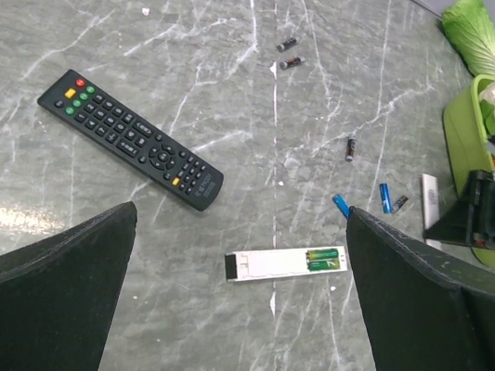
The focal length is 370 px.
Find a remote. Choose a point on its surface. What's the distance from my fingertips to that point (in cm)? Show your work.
Where the fingertips would meet: pixel (240, 214), depth ≈ 14.9 cm
Remote: pixel (73, 98), depth ≈ 33.7 cm
Forward = object depth - fingertip depth = 33.7 - 14.9 = 18.8 cm
Right of the fingertips ≈ -16.3 cm
Down from the fingertips ≈ -8.5 cm
Straight-line distance = √(forward² + right² + down²) = √(18.8² + (-16.3)² + (-8.5)²) = 26.3 cm
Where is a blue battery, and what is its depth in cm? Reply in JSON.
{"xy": [387, 206], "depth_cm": 52.3}
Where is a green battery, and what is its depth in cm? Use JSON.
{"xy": [317, 265], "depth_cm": 41.3}
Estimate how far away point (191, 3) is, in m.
0.458
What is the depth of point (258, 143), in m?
0.449
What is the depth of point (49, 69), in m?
0.349
